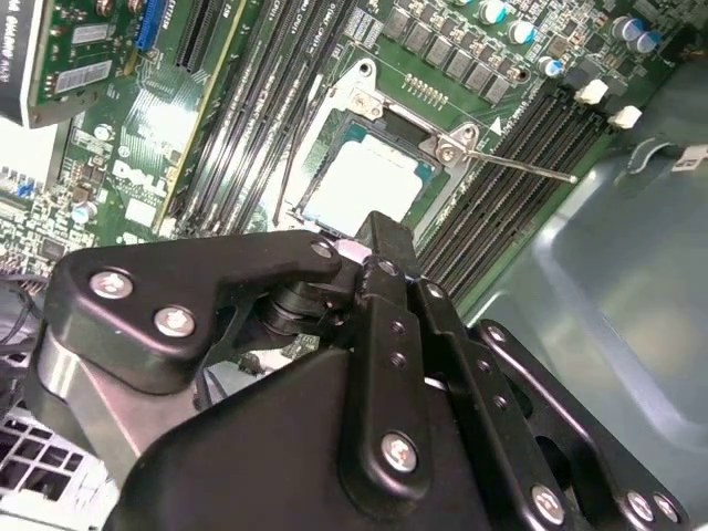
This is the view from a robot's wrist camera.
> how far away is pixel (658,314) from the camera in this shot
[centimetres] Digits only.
15.4
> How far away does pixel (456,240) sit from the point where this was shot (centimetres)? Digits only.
23.0
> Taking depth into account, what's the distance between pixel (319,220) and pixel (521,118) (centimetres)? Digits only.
10.7
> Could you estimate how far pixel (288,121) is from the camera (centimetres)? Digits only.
20.0
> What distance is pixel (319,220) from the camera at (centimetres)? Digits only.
22.1
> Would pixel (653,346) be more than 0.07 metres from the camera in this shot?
Yes.
